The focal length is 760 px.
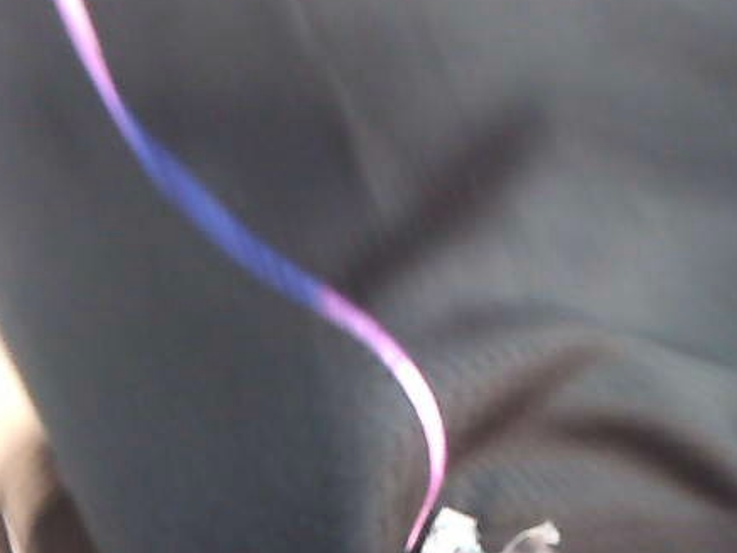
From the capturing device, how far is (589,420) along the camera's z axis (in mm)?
236

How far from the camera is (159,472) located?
20.5cm

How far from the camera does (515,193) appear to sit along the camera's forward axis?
25.3 cm

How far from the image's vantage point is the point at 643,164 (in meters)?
0.274

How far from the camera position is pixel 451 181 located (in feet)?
0.811
